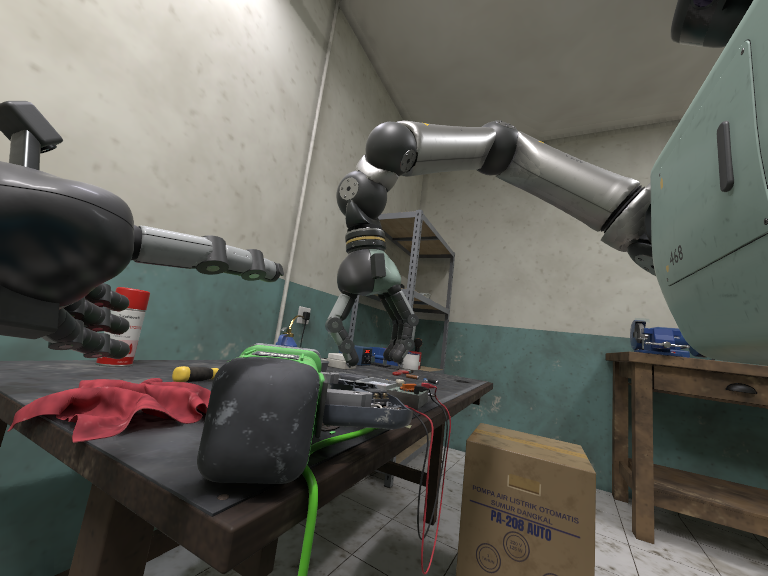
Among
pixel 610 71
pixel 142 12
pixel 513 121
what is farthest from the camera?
pixel 513 121

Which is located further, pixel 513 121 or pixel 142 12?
pixel 513 121

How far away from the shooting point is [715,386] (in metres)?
1.467

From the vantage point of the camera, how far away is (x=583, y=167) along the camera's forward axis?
524 mm

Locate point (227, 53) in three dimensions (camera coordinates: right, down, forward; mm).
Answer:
(-587, -879, 1157)

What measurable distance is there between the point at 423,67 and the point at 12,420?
97.03 inches

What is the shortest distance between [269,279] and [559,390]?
2.482 metres

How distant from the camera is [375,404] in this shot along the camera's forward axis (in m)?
0.395

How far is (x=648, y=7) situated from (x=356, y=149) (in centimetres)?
166.1

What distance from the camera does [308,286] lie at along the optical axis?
63.50 inches

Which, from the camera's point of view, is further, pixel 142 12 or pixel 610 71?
pixel 610 71

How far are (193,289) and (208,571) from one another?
0.899 m

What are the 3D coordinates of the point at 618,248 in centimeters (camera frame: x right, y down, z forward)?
(40.2, -6.8, 52.9)

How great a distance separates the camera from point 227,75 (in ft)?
3.806

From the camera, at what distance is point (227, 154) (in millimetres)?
1173

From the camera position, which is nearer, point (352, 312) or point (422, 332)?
point (352, 312)

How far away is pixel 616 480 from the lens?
6.230 ft

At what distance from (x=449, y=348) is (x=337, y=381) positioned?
2.247 metres

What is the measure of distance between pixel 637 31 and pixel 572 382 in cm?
213.0

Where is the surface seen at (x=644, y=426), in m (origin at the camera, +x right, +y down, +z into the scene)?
(1.300, 0.691, 1.540)

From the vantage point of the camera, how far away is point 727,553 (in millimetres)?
1448

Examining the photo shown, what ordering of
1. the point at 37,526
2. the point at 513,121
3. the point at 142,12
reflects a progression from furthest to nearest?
the point at 513,121 → the point at 142,12 → the point at 37,526

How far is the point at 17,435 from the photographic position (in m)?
0.723
